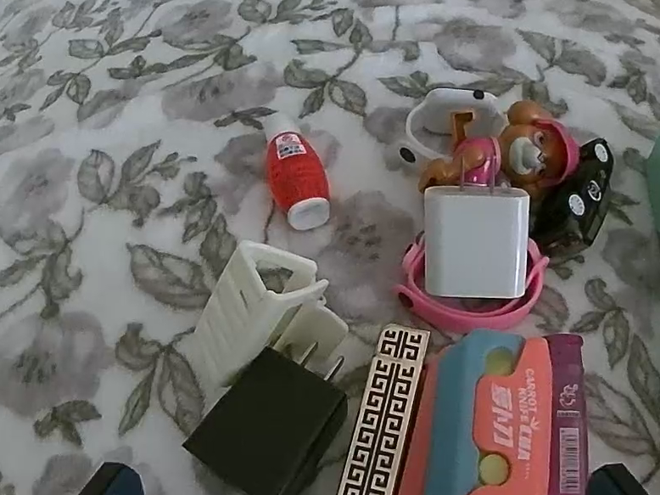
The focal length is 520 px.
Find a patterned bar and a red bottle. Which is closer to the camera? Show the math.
Patterned bar: pixel (383, 428), depth: about 18.9 cm
Red bottle: pixel (298, 171), depth: about 24.0 cm
Depths: 18.9 < 24.0
Closer to the camera: patterned bar
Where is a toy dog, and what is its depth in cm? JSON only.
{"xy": [525, 148], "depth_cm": 21.8}
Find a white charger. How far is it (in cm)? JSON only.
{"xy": [478, 245], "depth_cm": 19.8}
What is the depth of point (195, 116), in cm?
28.4
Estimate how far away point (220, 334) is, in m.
0.190
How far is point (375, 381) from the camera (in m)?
0.197
